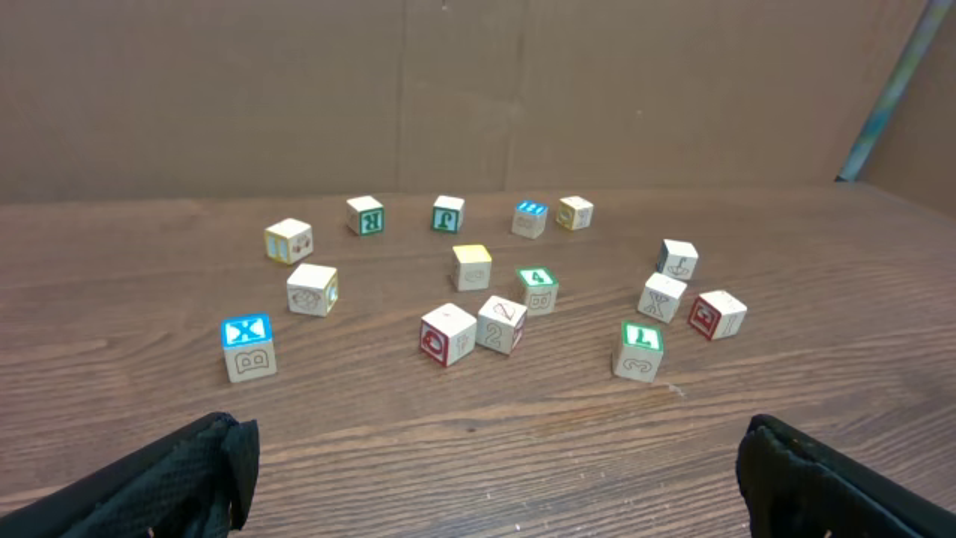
how far till the fingertips are even with the wooden cube at (450, 326)
Give it in mm. Digits only. 226
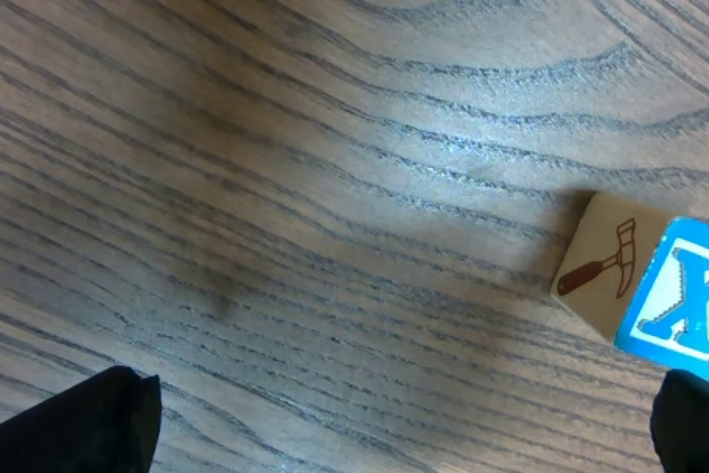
how far till the fingertips are even with the blue-faced wooden cube at (667, 280)
Give it in mm. Digits only. 18
